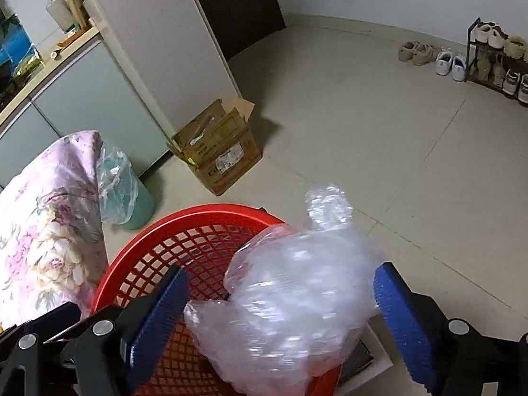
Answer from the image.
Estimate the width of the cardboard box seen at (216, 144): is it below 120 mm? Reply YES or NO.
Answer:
NO.
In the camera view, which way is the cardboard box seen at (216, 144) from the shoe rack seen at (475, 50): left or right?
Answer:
Left.
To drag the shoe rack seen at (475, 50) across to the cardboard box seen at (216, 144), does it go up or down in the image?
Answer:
Down.
